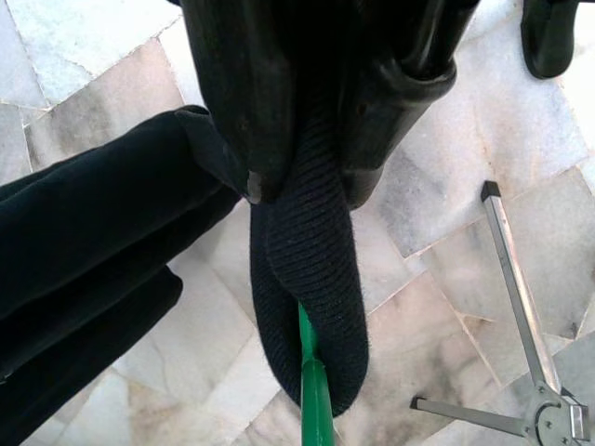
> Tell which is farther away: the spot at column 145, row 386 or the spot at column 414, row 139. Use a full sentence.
From the camera's viewpoint, the farther of the spot at column 145, row 386 and the spot at column 414, row 139 is the spot at column 145, row 386.
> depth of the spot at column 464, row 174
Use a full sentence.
The z-distance from the camera to the spot at column 464, row 174 is 64.1 cm.
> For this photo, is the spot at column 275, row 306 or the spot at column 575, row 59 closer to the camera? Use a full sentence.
Of the spot at column 575, row 59 and the spot at column 275, row 306, the one nearer the lens is the spot at column 275, row 306.
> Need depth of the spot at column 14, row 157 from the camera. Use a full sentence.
Seen from the camera, the spot at column 14, row 157 lies at a depth of 67.8 cm.
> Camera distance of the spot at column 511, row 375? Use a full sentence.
As far as I can tell, the spot at column 511, row 375 is 72.3 cm from the camera.
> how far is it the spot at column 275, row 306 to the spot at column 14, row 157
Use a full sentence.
The straight-line distance between the spot at column 275, row 306 and the spot at column 14, row 157 is 78.6 cm.
